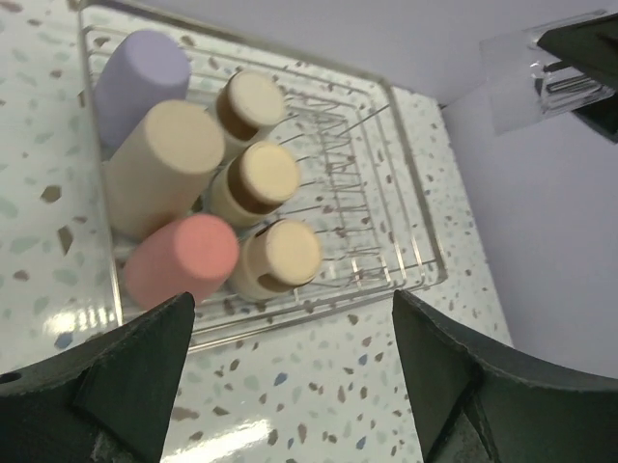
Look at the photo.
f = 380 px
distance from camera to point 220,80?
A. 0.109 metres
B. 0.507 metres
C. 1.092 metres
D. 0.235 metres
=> B
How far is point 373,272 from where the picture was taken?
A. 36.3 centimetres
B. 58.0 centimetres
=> B
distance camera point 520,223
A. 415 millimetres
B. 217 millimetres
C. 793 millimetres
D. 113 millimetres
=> C
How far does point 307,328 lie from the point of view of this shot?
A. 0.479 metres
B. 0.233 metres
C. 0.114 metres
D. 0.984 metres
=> A
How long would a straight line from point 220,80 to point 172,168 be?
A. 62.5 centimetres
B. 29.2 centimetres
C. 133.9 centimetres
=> B
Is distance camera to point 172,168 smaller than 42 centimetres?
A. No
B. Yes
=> B
